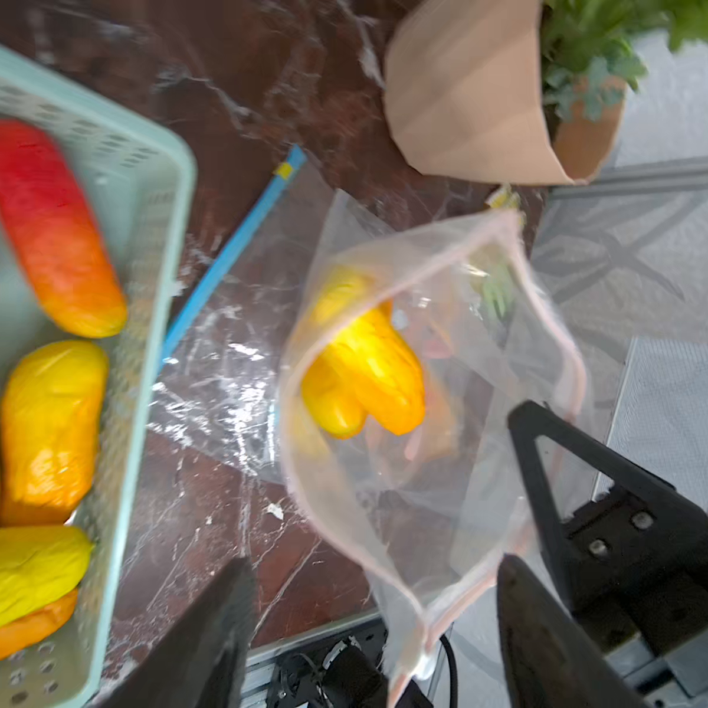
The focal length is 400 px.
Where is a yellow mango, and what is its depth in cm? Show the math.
Pixel: (53, 389)
Opposite edges: (36, 523), (60, 341)
Span in the image = √((60 - 36)² + (523 - 341)²) = 184 px
Real span ≈ 10.7 cm
Distance = focal length · real span / span in the image = 400 · 10.7 / 184 = 23.3 cm
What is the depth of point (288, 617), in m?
0.471
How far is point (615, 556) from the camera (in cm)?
16.6
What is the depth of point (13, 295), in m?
0.249
